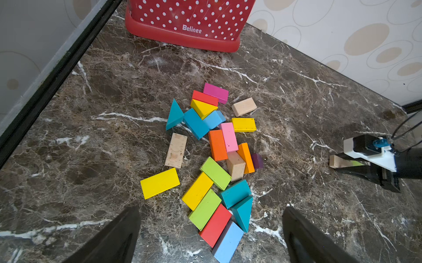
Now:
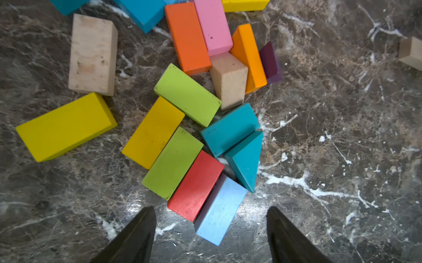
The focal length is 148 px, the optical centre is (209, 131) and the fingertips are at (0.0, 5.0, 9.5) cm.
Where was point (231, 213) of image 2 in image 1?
[234, 246]
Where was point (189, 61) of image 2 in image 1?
[218, 156]
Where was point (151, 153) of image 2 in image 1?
[195, 202]
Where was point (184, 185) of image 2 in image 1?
[210, 223]
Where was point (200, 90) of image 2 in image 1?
[222, 171]
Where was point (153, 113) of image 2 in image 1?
[198, 180]
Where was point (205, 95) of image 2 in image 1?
[224, 173]
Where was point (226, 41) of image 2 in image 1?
[235, 148]
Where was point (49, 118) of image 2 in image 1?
[154, 178]
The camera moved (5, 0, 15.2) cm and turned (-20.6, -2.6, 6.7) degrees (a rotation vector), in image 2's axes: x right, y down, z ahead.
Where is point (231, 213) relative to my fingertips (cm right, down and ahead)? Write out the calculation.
Match in image 1: (234, 246)
Lens distortion: small, but non-square pixels can throw off triangulation
Depth ≈ 15.3 cm
Right of the camera ≈ 2.3 cm
Down from the camera ≈ 8.0 cm
Offset = (right, down, depth) − fingertips = (2.3, 8.0, 15.3) − (0.0, 5.0, 9.5) = (2.3, 3.0, 5.8) cm
Between the fingers? no
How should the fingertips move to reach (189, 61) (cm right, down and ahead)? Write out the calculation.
Match in image 1: (218, 156)
Lens distortion: small, but non-square pixels can throw off triangulation
Depth ≈ 14.3 cm
Right of the camera ≈ -1.9 cm
Down from the camera ≈ -6.4 cm
Offset = (right, down, depth) − fingertips = (-1.9, -6.4, 14.3) − (0.0, 5.0, 9.5) = (-1.9, -11.4, 4.8) cm
Between the fingers? no
